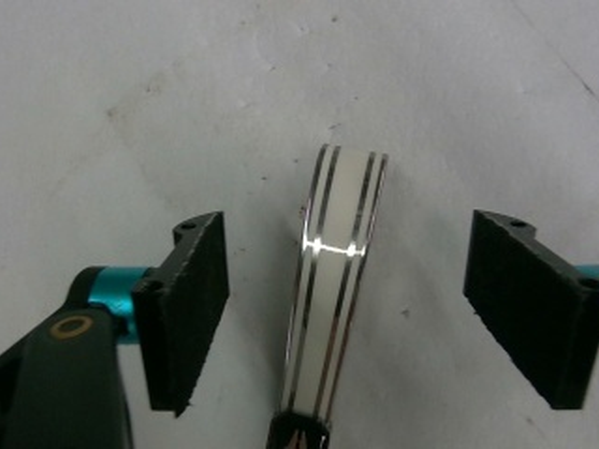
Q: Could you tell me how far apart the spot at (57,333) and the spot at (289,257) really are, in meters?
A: around 0.069 m
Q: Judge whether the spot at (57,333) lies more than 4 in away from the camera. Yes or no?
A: no
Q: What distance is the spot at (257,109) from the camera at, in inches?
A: around 5.1 in
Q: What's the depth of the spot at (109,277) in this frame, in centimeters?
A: around 7.7 cm
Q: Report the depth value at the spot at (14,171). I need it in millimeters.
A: around 140 mm
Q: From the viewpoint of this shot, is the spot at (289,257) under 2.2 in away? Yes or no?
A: no
